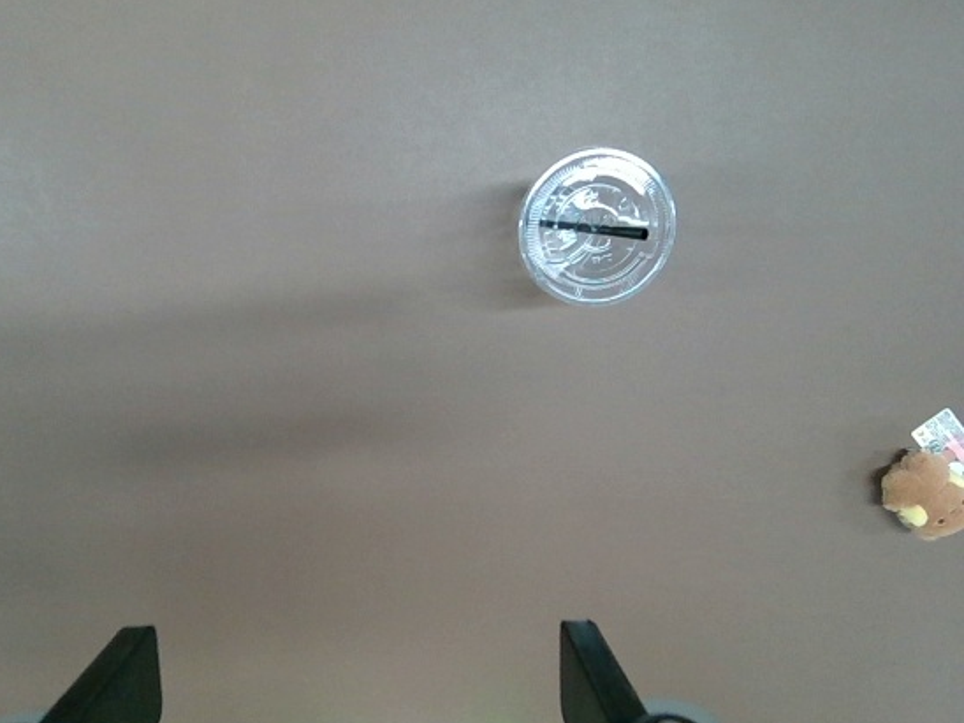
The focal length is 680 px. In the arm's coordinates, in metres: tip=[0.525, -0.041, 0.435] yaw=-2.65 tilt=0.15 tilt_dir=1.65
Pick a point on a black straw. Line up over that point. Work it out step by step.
Black straw: pixel (595, 229)
Going straight down, the gripper lands at: (416, 329)
Error right in the picture ~ 0.120 m
Error up in the picture ~ 0.087 m
Picture right, in the arm's axes = (cos(yaw), sin(yaw)) = (cos(-2.65), sin(-2.65)) = (-0.882, -0.472)
Picture up, in the arm's axes = (-sin(yaw), cos(yaw)) = (0.472, -0.882)
Move = error right * picture right + error up * picture up = 0.120 * (-0.882, -0.472) + 0.087 * (0.472, -0.882) = (-0.065, -0.133) m
New position = tip + move = (0.525, -0.041) + (-0.065, -0.133) = (0.460, -0.174) m
Length of the move = sqrt((-0.065)**2 + (-0.133)**2) = 0.148 m
Lined up before the move (within 0.02 m)? 0.148 >= 0.02, so no
